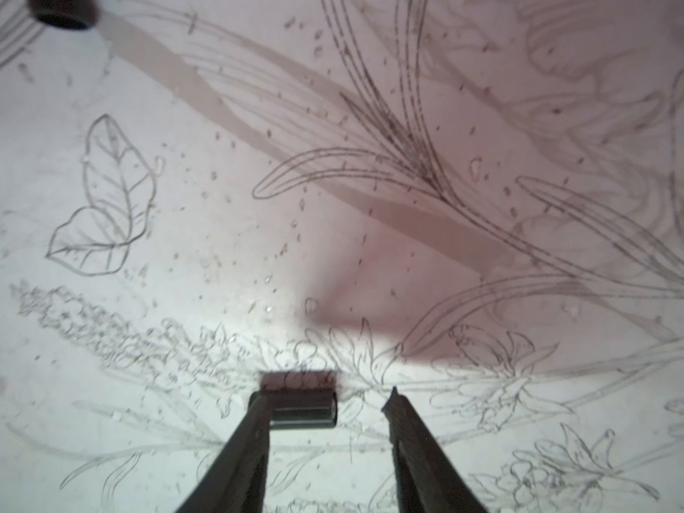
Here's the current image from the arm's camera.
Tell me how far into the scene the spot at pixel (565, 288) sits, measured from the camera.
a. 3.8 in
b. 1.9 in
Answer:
a
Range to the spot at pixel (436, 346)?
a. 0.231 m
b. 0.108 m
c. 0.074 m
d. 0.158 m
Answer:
b
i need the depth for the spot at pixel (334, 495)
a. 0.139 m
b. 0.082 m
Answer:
a
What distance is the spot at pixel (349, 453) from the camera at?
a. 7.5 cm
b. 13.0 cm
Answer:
b
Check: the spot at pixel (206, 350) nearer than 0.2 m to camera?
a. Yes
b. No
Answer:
a
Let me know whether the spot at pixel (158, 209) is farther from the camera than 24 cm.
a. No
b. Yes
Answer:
a
